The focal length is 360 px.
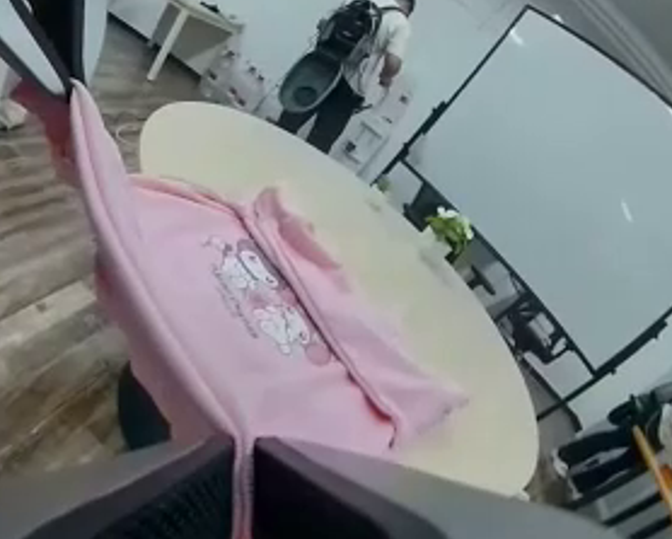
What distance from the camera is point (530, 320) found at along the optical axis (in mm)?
3323

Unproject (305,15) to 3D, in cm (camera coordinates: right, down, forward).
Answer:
(-19.0, -243.0, 308.7)

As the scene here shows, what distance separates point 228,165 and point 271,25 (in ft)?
11.31

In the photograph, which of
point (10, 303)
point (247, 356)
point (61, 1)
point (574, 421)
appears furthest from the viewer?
point (574, 421)

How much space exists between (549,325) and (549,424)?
3.210 ft

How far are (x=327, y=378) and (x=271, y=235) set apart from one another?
193 mm

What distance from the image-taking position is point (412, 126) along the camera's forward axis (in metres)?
3.28

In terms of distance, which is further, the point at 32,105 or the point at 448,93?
the point at 448,93

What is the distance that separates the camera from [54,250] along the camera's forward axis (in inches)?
39.66

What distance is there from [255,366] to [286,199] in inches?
10.06

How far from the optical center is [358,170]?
3.32m

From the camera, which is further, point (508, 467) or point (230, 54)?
point (230, 54)

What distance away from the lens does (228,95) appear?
129.07 inches

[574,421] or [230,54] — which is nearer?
[230,54]

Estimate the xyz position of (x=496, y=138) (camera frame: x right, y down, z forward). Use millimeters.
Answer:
(672, -522, 1449)

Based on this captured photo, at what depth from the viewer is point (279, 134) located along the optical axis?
94.4 cm

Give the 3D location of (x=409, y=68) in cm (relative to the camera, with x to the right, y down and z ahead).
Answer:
(72.6, -179.7, 312.3)

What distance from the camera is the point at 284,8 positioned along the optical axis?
3.09m

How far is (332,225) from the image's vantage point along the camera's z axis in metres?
0.68

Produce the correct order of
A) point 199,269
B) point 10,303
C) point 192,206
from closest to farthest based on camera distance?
point 199,269
point 192,206
point 10,303

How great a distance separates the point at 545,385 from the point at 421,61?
3.59 metres

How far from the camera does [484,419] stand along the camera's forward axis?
21.77 inches

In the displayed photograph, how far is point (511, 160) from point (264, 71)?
2.81 meters
